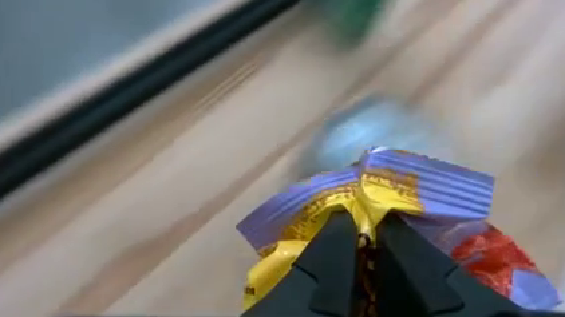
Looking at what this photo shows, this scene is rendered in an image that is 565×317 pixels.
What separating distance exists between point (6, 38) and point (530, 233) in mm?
1304

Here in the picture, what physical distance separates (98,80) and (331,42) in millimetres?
173

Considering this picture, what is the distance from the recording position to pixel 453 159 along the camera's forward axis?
0.33 m

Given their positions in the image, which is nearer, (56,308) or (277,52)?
(56,308)

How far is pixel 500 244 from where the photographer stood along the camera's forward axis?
0.11 metres

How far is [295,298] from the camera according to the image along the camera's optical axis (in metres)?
0.06

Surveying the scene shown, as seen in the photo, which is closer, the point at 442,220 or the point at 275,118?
the point at 442,220

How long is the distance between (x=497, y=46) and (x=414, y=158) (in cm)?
32.2

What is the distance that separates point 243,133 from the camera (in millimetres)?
307

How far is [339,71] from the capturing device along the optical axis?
338 millimetres

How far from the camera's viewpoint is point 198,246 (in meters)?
0.28

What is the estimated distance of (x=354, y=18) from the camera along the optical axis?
35.7 cm

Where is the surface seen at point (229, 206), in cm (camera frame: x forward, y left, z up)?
(28.7, 3.4, -3.1)

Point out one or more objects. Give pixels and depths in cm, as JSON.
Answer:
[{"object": "yellow candy packet", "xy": [364, 198], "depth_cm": 10.3}]

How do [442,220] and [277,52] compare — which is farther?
[277,52]

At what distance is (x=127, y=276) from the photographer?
0.26 metres

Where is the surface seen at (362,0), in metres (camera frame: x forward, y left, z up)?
(0.337, -0.063, 0.124)

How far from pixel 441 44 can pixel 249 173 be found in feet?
0.67
